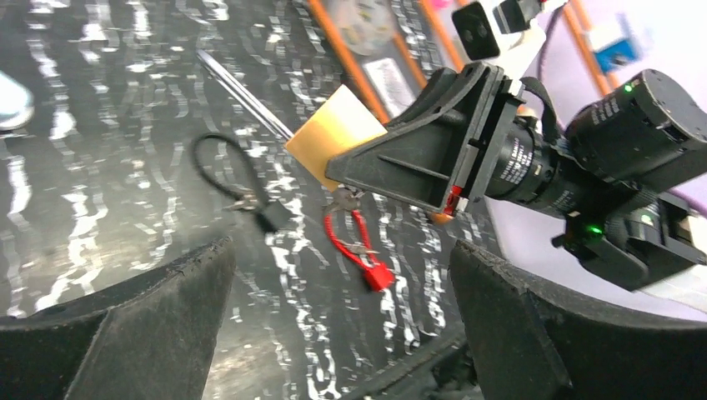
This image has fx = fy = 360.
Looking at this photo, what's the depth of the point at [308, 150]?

approximately 23.4 centimetres

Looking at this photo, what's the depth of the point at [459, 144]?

approximately 23.1 centimetres

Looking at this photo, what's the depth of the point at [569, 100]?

approximately 69.7 centimetres

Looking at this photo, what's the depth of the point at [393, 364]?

approximately 50.1 centimetres

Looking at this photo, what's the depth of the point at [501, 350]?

approximately 10.2 centimetres

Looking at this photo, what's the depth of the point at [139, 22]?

approximately 39.8 centimetres

